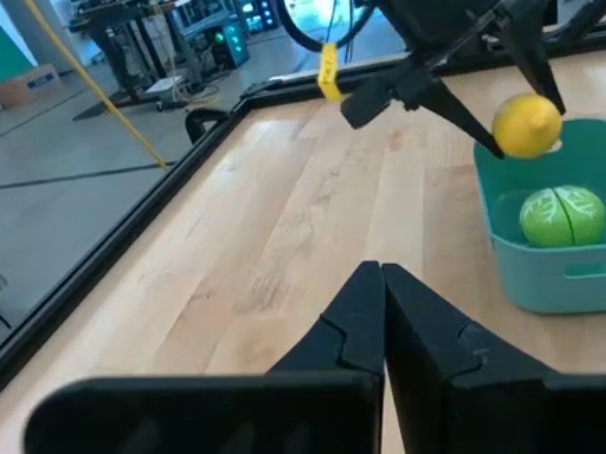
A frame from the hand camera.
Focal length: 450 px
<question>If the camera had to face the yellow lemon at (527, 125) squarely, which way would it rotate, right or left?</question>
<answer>right</answer>
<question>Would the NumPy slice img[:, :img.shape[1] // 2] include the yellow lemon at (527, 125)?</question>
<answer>no</answer>
